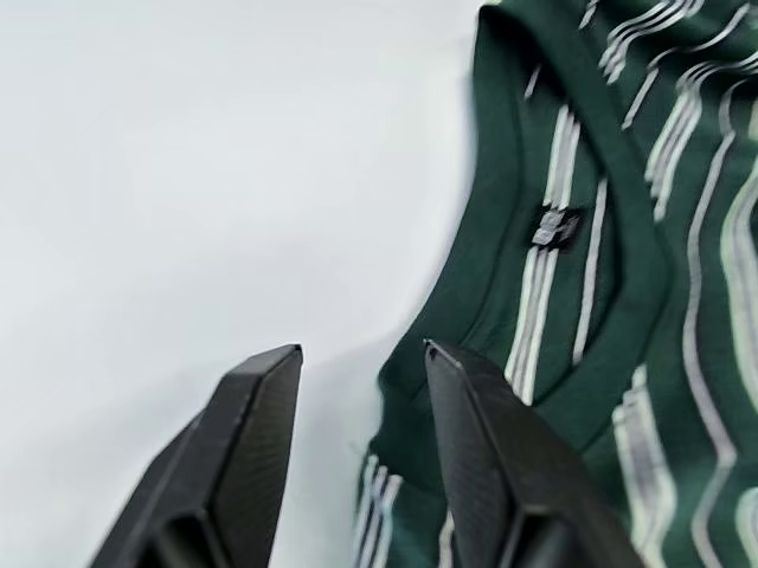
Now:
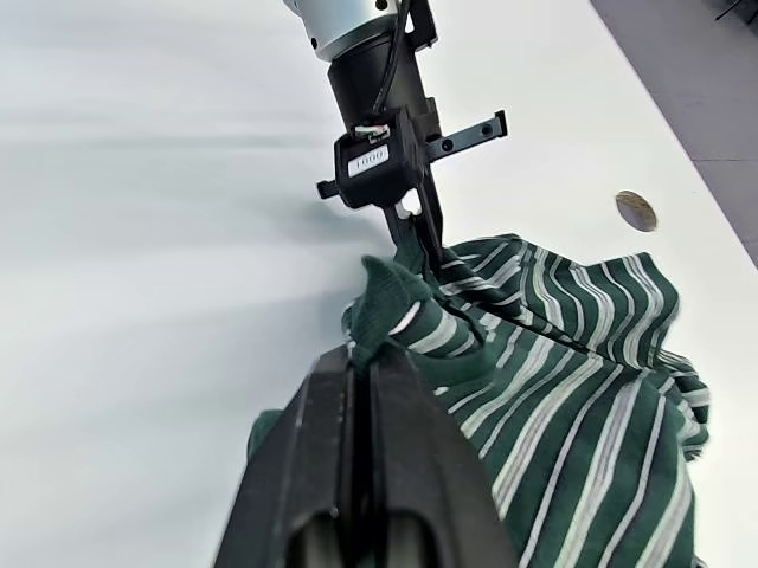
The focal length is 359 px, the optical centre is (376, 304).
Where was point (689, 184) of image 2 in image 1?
out of view
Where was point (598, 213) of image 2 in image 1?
out of view
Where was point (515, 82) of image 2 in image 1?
out of view
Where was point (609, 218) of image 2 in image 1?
out of view
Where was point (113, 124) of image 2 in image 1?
out of view
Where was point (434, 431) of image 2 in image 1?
on the gripper
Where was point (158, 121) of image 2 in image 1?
out of view
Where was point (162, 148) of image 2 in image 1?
out of view
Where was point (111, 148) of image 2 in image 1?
out of view
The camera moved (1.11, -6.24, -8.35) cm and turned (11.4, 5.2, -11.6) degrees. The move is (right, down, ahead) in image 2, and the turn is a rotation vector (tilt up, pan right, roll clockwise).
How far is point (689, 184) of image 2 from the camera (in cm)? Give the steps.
Match in image 1: out of view, so can't triangulate
Depth by eye ≈ 37.2 cm
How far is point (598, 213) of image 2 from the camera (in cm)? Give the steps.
Match in image 1: out of view, so can't triangulate
Depth by eye ≈ 32.1 cm
